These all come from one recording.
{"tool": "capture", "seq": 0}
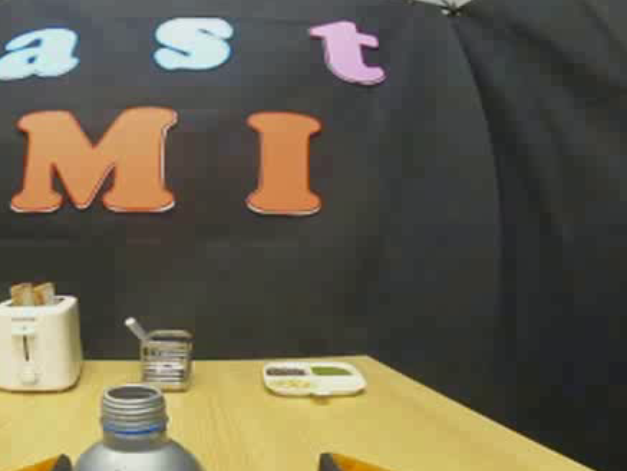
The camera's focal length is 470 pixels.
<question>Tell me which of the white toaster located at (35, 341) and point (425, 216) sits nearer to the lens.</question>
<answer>white toaster located at (35, 341)</answer>
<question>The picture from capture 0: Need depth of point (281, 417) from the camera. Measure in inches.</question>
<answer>20.7</answer>
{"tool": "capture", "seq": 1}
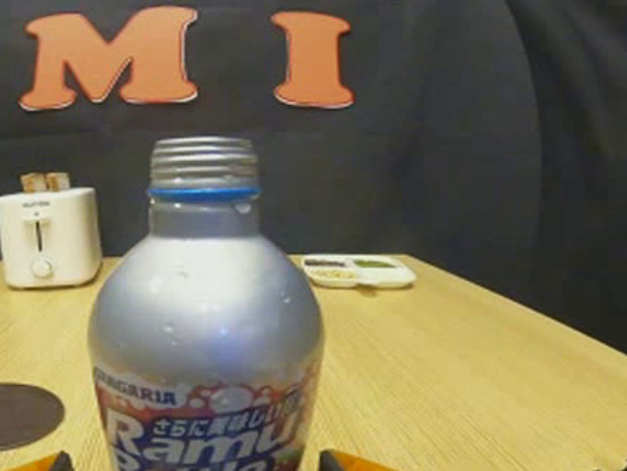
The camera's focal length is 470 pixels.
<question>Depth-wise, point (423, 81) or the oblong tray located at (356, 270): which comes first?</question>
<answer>oblong tray located at (356, 270)</answer>
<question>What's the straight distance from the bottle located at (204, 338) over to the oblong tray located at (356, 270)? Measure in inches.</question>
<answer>21.2</answer>
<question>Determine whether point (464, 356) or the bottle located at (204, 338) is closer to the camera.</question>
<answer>bottle located at (204, 338)</answer>
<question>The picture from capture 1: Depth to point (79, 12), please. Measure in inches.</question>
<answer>26.6</answer>
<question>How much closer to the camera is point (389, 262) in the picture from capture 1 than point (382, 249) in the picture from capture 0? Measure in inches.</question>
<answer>8.8</answer>
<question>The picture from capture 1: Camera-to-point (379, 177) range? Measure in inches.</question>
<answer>33.8</answer>
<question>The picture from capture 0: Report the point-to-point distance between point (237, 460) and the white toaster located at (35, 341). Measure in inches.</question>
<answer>13.1</answer>
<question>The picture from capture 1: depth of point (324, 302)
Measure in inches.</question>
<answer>20.7</answer>
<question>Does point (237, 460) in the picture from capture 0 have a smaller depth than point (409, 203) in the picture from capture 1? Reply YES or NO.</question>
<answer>YES</answer>
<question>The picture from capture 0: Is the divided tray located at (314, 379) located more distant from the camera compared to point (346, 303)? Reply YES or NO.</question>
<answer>NO</answer>
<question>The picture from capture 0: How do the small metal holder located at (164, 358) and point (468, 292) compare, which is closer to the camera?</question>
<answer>small metal holder located at (164, 358)</answer>
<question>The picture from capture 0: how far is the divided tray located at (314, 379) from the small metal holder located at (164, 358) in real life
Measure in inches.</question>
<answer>8.7</answer>
